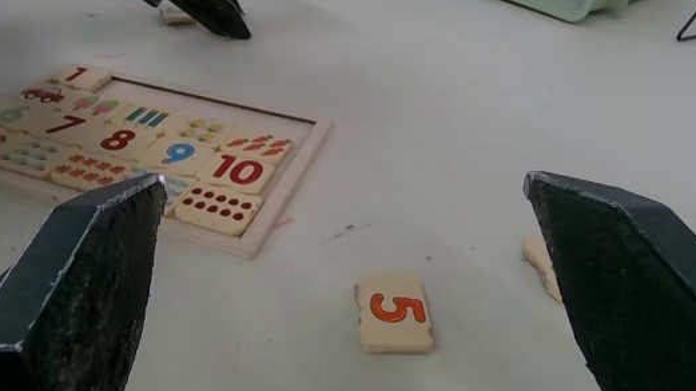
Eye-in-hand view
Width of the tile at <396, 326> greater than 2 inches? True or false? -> False.
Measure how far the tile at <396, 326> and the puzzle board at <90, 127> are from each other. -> Roughly 8.1 inches.
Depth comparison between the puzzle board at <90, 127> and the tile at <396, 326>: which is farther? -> The puzzle board.
